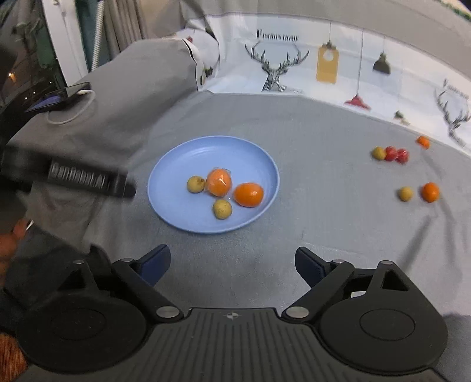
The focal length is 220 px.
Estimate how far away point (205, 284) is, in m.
0.25
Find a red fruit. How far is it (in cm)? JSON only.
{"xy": [391, 153], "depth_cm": 35.4}
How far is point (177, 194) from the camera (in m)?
0.33
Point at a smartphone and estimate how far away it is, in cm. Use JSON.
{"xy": [56, 100], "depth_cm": 25.9}
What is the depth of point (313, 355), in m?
0.04
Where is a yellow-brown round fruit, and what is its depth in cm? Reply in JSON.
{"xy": [221, 207], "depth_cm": 29.1}
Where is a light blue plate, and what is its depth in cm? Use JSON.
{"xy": [188, 211], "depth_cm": 31.2}
